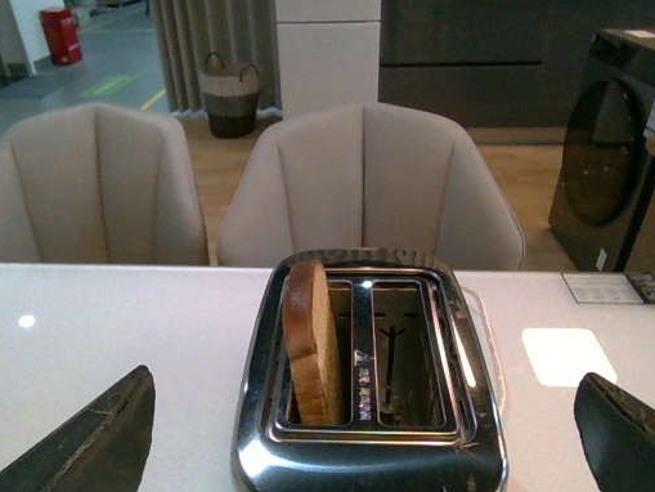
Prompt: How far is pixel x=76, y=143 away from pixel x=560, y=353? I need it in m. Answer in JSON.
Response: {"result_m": 0.896}

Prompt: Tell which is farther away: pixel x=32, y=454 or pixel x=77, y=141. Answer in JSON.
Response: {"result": "pixel x=77, y=141"}

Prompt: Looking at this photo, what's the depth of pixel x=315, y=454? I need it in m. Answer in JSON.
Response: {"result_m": 0.270}

